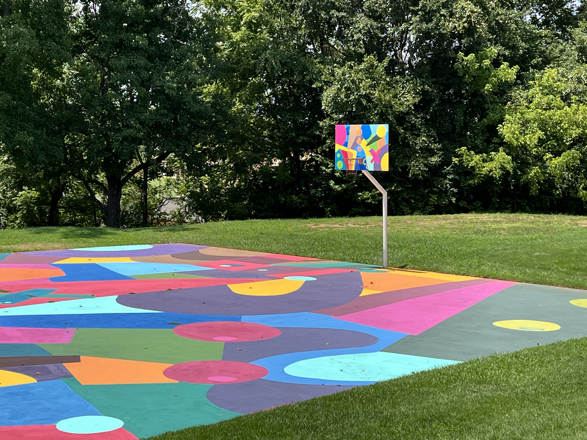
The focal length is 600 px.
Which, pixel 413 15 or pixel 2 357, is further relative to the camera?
pixel 413 15

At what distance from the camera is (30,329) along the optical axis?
7.55 metres

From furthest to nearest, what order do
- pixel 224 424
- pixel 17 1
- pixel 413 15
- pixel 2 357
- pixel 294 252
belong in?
pixel 413 15, pixel 17 1, pixel 294 252, pixel 2 357, pixel 224 424

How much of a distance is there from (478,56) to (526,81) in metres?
3.29

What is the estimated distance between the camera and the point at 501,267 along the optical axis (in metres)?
13.8

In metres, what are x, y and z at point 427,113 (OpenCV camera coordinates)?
(6.81, -5.38, 30.19)

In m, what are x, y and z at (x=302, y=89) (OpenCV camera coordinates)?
(0.46, -6.74, 30.77)

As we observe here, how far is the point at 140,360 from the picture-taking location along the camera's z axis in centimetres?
629

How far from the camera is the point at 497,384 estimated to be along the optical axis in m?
5.35

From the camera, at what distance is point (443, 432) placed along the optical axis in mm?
4207

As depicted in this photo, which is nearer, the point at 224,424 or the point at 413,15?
the point at 224,424

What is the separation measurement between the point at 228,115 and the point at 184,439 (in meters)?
25.1

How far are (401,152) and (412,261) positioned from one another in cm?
1470

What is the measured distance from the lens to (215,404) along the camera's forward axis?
495 cm

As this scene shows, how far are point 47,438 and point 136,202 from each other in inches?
1303

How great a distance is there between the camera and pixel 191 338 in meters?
7.35

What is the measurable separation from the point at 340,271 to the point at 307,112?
19.3 metres

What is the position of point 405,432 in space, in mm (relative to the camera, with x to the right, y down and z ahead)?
(794, 1507, 4215)

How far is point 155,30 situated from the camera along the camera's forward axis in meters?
25.8

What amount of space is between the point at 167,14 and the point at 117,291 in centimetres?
1944

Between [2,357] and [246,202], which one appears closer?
[2,357]

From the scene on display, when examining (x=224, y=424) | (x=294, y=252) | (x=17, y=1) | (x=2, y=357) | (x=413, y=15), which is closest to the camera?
(x=224, y=424)

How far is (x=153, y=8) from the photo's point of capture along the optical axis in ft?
85.6
